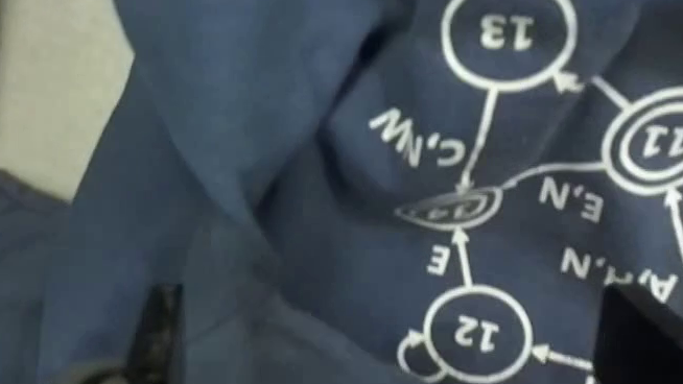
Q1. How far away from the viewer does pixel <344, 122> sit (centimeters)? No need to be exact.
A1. 19

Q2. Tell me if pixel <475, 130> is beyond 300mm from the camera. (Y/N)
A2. N

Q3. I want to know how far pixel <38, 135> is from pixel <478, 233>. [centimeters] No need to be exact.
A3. 15

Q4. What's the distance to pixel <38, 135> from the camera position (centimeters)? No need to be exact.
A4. 25

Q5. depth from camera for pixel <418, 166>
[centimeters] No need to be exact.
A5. 19

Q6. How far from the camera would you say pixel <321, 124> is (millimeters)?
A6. 192

